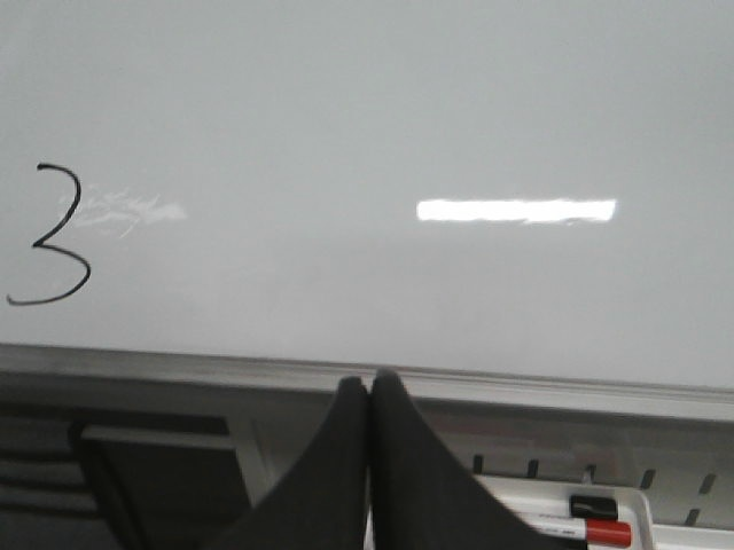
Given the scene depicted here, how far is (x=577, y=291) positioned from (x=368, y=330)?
121mm

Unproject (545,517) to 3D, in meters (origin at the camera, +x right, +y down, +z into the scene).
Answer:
(0.126, 0.185, 0.411)

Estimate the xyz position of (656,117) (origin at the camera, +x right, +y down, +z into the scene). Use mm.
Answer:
(150, -77, 298)

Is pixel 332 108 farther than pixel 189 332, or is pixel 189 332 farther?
pixel 189 332

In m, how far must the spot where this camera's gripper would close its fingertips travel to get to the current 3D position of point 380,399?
0.02

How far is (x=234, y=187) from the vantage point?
0.34m

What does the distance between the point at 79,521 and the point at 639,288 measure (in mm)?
532

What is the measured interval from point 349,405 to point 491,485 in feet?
1.23

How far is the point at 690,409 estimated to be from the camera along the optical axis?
306 mm

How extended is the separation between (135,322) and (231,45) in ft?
0.60

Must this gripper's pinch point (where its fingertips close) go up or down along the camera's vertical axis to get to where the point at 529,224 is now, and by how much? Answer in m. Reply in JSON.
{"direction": "up", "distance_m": 0.054}

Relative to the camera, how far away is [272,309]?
345 mm

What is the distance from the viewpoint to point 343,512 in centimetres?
6.8

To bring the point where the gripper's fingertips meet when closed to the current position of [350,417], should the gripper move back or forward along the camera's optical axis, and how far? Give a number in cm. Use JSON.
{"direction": "back", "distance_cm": 2.4}

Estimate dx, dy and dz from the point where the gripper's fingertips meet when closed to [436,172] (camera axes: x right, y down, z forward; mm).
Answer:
(36, -84, 204)

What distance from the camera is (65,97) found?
0.36 metres

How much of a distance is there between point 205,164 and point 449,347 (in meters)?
0.18

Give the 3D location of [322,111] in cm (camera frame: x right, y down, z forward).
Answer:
(-2.9, -8.9, 32.9)

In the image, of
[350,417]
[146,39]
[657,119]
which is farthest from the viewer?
[146,39]

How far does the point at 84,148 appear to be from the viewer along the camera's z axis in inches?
14.12

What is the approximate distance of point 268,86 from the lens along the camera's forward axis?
1.094 ft

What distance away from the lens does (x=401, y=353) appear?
1.095 ft

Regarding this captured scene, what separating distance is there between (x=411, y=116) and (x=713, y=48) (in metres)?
0.16

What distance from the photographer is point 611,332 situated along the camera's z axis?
1.026 ft

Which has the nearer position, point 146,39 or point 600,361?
point 600,361

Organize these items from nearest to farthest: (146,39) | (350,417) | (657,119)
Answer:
1. (350,417)
2. (657,119)
3. (146,39)

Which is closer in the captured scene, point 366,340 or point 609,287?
point 609,287
